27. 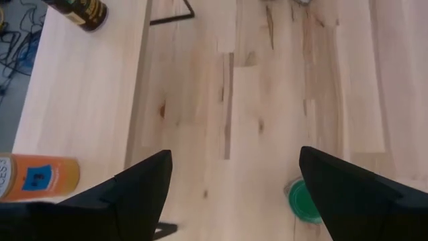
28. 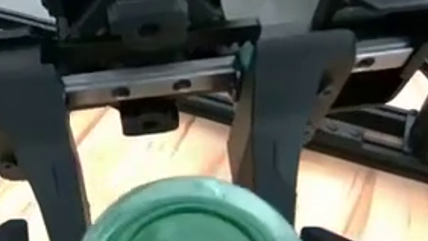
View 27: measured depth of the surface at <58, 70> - 32.0 cm
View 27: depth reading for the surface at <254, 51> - 39.5 cm
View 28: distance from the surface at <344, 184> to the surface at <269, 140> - 34.4 cm
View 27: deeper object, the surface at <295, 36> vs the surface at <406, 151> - the surface at <295, 36>
